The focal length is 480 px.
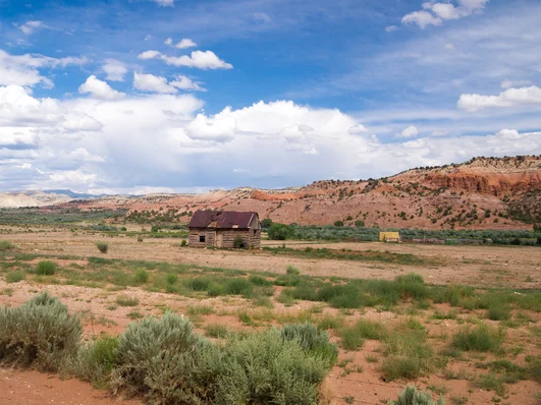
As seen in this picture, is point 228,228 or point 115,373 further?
point 228,228

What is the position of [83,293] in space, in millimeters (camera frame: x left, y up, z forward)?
(6015, -2929, 15412)

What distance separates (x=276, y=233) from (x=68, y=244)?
1083 inches

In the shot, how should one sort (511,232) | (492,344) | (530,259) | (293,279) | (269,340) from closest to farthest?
(269,340) → (492,344) → (293,279) → (530,259) → (511,232)

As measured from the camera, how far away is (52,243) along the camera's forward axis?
44.6m

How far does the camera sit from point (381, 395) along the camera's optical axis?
281 inches

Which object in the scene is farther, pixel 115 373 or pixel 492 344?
pixel 492 344

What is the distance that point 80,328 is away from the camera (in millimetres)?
8045

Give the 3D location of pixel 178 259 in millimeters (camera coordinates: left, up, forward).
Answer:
(6323, -3976, 33153)

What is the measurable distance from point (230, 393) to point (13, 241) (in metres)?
46.9

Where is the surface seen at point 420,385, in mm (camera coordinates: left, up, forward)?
(-2337, -2856, 7528)

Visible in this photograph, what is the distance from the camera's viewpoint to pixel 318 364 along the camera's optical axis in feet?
19.4

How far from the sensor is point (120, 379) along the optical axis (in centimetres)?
647

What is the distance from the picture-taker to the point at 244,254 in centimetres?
3968

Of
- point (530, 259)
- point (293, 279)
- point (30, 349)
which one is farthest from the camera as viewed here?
point (530, 259)

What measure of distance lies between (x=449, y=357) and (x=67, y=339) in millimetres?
6829

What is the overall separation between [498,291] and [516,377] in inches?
481

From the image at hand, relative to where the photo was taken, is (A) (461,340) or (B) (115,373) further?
(A) (461,340)

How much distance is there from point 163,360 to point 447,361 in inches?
208

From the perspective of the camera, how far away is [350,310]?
551 inches

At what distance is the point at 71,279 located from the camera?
1888 centimetres

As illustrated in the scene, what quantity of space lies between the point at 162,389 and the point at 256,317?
6179 millimetres

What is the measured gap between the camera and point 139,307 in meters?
13.3
